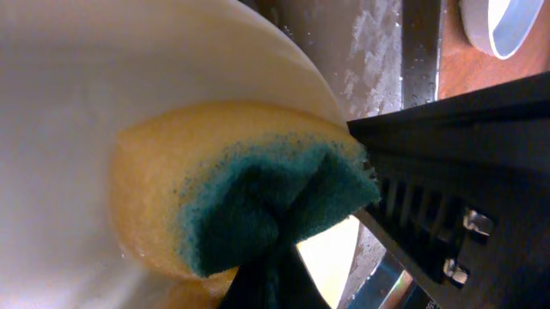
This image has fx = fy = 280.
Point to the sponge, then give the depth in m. (249,206), 0.08 m
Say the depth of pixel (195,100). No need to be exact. ~0.08 m.
